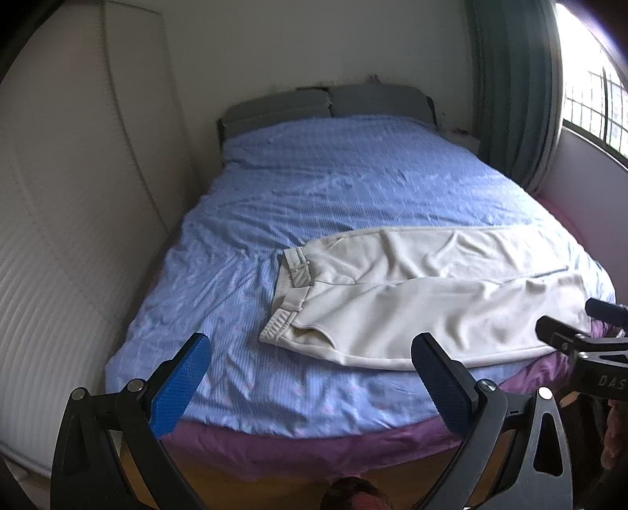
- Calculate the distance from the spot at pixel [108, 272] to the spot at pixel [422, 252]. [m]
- approximately 1.454 m
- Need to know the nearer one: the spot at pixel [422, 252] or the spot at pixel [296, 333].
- the spot at pixel [296, 333]
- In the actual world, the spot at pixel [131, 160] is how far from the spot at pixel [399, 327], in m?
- approximately 1.737 m
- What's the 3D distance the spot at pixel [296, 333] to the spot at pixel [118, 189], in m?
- approximately 1.422 m
